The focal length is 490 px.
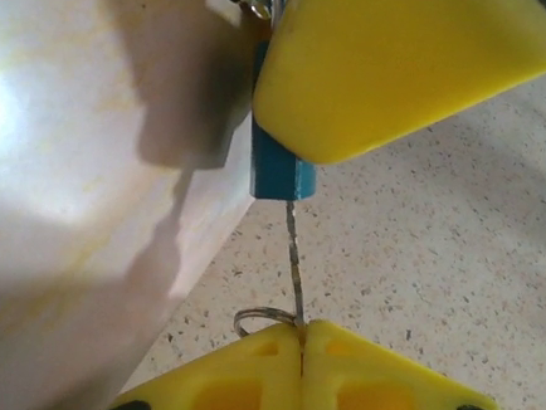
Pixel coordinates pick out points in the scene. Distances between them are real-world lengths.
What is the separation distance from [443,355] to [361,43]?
0.694 ft

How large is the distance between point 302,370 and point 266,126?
0.037m

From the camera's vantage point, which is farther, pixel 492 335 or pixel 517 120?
pixel 517 120

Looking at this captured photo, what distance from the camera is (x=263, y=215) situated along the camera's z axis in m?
0.233

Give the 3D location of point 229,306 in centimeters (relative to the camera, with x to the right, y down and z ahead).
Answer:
(-1.7, 4.1, 20.4)

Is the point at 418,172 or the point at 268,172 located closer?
the point at 268,172

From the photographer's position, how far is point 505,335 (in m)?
0.261

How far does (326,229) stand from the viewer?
0.805 feet

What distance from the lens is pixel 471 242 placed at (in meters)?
0.287

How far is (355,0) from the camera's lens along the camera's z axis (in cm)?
5.9

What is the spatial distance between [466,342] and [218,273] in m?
0.133

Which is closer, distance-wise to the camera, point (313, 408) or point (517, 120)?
point (313, 408)

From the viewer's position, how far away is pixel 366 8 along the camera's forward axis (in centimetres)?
5.9

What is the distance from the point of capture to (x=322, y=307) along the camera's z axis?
0.223 metres

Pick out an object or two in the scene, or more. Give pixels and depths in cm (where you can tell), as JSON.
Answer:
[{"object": "small blue padlock", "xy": [277, 174], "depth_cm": 7.7}, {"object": "thin key", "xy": [293, 262]}]

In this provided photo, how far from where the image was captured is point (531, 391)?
0.250 meters

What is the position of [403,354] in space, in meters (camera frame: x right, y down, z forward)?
(0.060, 0.069, 0.229)
